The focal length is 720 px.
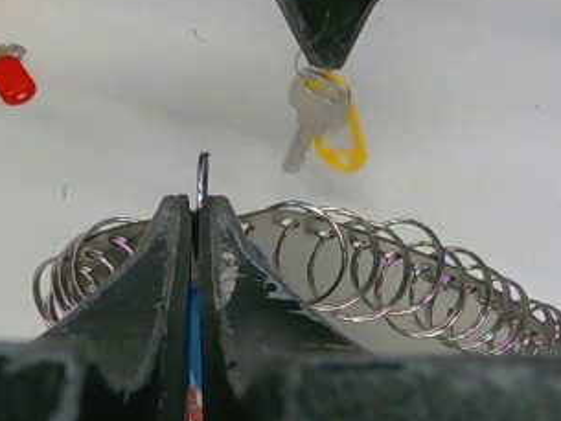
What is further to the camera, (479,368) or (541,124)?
(541,124)

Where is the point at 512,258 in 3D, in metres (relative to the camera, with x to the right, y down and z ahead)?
(0.096, 0.019, 0.317)

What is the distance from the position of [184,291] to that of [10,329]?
0.244 m

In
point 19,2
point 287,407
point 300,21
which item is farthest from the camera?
point 19,2

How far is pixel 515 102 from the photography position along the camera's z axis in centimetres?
37.3

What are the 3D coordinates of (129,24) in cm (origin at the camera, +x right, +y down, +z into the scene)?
(-9.8, -12.0, 45.0)

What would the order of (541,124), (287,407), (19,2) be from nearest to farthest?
(287,407) < (541,124) < (19,2)

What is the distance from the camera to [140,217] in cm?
34.9

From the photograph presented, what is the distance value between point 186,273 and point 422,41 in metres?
0.335

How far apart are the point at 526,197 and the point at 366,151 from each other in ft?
0.248

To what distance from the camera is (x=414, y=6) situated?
1.410 ft

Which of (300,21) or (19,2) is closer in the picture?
(300,21)

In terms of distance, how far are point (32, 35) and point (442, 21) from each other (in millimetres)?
261

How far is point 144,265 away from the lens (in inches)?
4.15

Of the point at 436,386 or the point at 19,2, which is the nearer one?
the point at 436,386

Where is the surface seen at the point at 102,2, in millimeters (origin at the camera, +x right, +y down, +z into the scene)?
(-122, -142, 469)

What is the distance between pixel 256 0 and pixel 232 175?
149mm

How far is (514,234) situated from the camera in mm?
324

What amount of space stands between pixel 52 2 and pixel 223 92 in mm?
168

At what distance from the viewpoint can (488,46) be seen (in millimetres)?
402

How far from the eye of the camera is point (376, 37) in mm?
416

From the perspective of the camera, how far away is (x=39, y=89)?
0.418 meters

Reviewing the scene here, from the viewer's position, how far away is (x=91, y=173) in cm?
37.0
